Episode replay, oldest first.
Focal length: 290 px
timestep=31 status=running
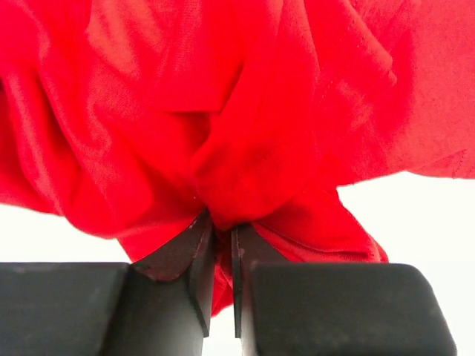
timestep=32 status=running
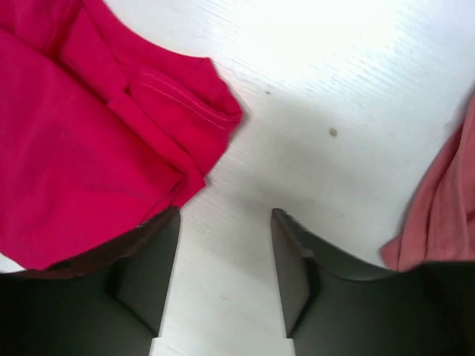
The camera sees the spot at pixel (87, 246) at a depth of 10.6 in.
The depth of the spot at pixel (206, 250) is 10.6 in.
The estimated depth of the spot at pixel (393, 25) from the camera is 7.0 in.
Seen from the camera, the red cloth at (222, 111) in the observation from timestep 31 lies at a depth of 4.5 in.
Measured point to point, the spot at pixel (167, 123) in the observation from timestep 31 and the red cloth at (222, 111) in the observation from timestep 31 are 1.0 in apart.
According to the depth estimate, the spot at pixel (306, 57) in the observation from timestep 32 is 7.7 in from the camera.
